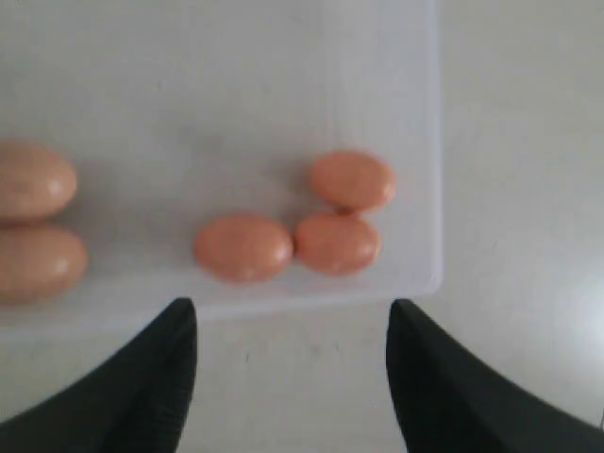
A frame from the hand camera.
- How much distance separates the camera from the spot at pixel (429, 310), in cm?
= 36.0
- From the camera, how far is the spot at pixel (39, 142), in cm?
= 25.6
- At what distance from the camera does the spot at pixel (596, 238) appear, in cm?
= 43.6
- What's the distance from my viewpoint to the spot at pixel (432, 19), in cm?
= 36.4
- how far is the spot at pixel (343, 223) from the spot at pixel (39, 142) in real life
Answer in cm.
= 17.4
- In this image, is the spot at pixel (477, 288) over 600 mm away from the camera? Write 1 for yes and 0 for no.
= 0
